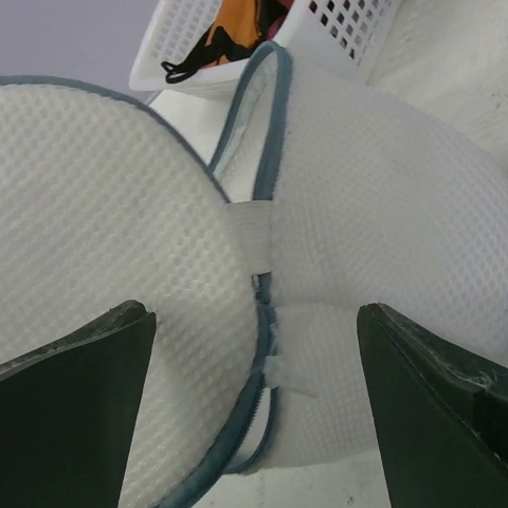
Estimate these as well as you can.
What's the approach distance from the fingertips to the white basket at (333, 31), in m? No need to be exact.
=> About 0.25 meters along the axis.
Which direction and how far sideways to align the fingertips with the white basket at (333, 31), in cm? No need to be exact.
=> Should be 5 centimeters right.
